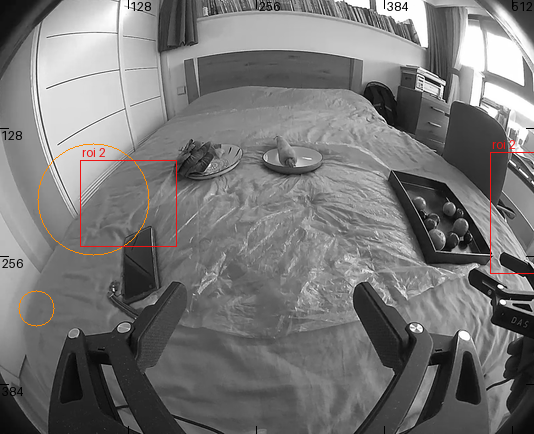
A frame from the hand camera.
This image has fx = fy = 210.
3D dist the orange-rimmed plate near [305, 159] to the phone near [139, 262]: 49.3 cm
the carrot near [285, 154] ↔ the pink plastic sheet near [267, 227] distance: 25.0 cm
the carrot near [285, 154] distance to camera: 51.4 cm
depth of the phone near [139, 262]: 30.5 cm
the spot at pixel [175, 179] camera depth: 49.9 cm
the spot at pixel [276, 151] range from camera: 60.9 cm
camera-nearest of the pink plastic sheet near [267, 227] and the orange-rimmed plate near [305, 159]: The pink plastic sheet
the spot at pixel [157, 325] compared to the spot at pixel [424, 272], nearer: The spot at pixel [157, 325]
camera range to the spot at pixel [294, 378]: 17.9 cm
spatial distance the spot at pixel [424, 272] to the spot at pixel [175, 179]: 58.8 cm
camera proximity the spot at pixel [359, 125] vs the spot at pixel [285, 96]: The spot at pixel [359, 125]
